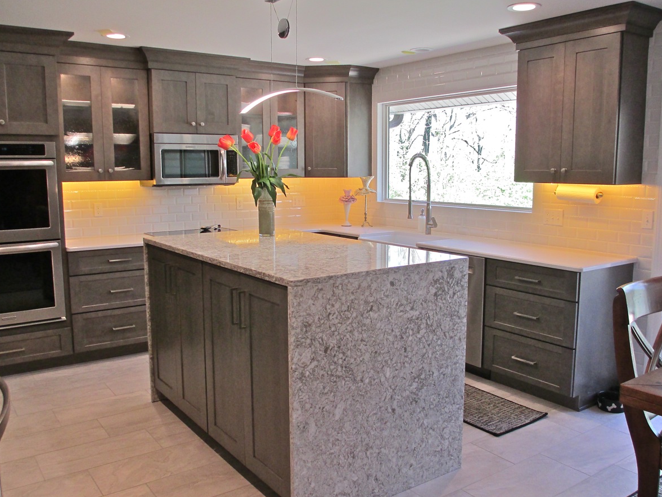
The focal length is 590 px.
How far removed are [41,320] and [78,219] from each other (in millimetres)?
976

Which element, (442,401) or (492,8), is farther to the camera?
(492,8)

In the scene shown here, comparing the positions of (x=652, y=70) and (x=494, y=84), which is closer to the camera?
(x=652, y=70)

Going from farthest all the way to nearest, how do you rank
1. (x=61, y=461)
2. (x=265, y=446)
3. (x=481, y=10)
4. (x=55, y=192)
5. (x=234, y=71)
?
(x=234, y=71) → (x=55, y=192) → (x=481, y=10) → (x=61, y=461) → (x=265, y=446)

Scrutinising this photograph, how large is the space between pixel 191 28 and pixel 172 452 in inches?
104

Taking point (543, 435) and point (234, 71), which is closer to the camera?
point (543, 435)

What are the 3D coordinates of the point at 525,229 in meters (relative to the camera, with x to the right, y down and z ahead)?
(1.44, -0.14, 4.42)

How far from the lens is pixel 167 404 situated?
364cm

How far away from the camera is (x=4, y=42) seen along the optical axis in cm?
391

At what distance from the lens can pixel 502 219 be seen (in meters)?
4.58

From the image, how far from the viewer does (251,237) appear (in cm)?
351

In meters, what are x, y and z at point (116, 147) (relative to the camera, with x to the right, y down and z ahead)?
(-1.67, -0.78, 4.60)

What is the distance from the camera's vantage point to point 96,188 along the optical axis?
482 centimetres

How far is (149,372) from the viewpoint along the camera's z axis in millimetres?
3728

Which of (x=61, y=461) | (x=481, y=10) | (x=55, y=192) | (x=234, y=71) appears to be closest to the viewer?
(x=61, y=461)

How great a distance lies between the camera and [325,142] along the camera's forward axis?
5.53 m

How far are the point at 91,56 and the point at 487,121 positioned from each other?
3.08 meters

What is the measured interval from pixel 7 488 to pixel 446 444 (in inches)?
79.7

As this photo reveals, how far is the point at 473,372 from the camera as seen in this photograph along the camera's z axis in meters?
4.15

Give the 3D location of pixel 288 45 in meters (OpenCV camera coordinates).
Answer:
(-0.32, -1.53, 4.48)

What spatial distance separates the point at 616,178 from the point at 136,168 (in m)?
3.44

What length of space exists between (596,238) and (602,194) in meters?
0.30

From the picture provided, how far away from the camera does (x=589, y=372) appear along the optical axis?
351 cm
